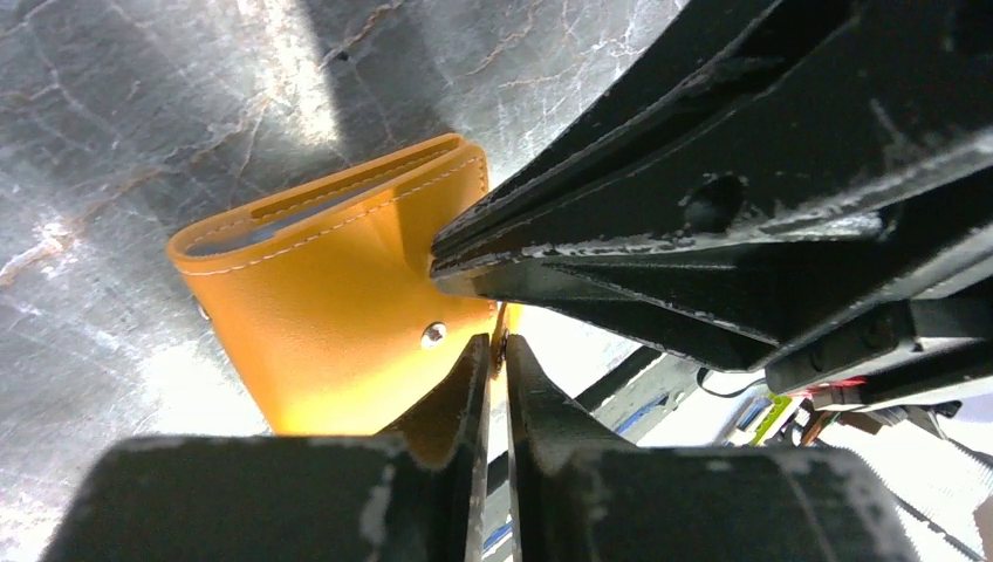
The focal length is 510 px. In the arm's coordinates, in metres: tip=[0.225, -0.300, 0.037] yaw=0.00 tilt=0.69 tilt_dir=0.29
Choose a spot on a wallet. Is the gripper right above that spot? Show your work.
Wallet: pixel (342, 334)
Going straight down, the gripper lands at: (441, 292)
Error right in the picture ~ -0.039 m
Error up in the picture ~ 0.020 m (measured parallel to the ground, though from here the point appears below the landing spot)
Picture right, in the arm's axes = (cos(yaw), sin(yaw)) = (cos(0.00), sin(0.00)) = (1.000, 0.000)
Picture up, in the arm's axes = (-sin(yaw), cos(yaw)) = (0.000, 1.000)
Move = error right * picture right + error up * picture up = -0.039 * (1.000, 0.000) + 0.020 * (0.000, 1.000) = (-0.039, 0.020) m
Goal = tip + move = (0.225, -0.300) + (-0.039, 0.020) = (0.186, -0.280) m
Length of the move = sqrt((-0.039)**2 + 0.020**2) = 0.044 m
Lined up (within 0.02 m)? 0.044 >= 0.02, so no
